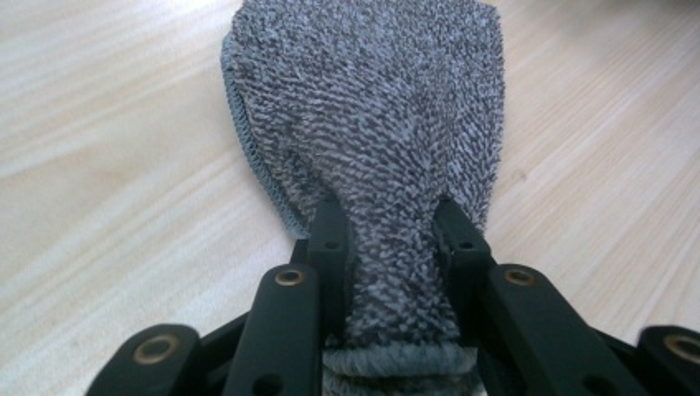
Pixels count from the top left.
Q: the depth at the spot at (235,70)? (Unit: centimetres)
A: 12.4
Q: camera to the spot at (449,144) longer than camera to the spot at (482,98)? Yes or no?
A: no
Q: Distance of the spot at (225,339) from the lens? (Unit: centimetres)
A: 6.8
